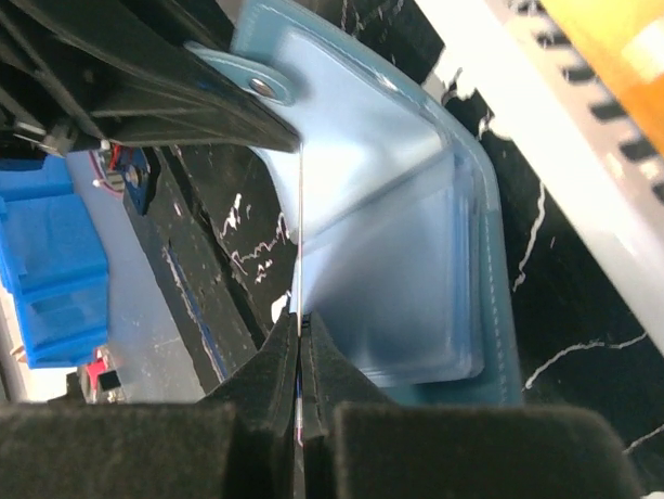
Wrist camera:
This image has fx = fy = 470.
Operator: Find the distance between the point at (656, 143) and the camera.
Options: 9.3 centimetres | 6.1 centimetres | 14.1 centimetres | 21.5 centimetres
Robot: 9.3 centimetres
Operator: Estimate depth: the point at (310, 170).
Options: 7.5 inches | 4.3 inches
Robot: 7.5 inches
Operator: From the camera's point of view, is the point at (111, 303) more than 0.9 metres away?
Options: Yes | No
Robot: No
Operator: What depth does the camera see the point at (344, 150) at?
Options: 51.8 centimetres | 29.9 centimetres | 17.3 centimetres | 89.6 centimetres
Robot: 17.3 centimetres
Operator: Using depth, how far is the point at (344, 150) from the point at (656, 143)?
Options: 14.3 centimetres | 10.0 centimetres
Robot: 10.0 centimetres
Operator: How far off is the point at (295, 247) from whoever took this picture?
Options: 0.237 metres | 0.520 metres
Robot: 0.237 metres
